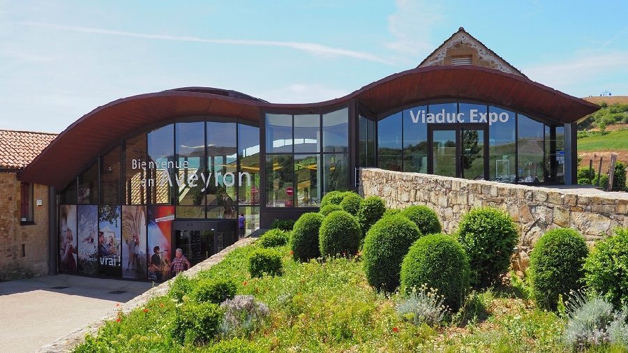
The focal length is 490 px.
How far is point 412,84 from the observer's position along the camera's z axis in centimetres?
1741

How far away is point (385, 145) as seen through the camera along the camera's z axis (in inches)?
766

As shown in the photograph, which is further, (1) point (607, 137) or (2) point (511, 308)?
(1) point (607, 137)

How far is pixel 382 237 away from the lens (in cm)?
765

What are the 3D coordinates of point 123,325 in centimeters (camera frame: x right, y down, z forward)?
(-292, 228, 744)

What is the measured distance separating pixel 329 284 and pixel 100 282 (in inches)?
658

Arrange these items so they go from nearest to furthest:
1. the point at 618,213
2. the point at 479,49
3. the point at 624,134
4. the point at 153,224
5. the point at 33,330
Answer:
1. the point at 618,213
2. the point at 33,330
3. the point at 153,224
4. the point at 479,49
5. the point at 624,134

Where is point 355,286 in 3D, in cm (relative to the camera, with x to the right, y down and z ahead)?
(68, 180, 796)

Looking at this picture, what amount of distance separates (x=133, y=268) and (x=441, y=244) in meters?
18.7

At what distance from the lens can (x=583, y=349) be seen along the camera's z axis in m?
4.84

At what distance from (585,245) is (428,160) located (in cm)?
1322

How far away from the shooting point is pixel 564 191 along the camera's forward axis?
263 inches

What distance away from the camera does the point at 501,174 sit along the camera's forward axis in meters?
18.8

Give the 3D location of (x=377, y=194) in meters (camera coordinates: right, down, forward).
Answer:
(1.88, 0.52, 14.27)

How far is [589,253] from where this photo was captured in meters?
5.63

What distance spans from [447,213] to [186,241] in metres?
14.4

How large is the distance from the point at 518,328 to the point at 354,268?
4.23 m

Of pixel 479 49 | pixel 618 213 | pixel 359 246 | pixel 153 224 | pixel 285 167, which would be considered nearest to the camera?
pixel 618 213

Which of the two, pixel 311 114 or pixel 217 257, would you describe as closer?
pixel 217 257

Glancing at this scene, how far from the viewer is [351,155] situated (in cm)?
1723

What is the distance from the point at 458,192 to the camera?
362 inches

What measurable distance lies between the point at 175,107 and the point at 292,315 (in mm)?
14839

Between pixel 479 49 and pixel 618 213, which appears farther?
pixel 479 49
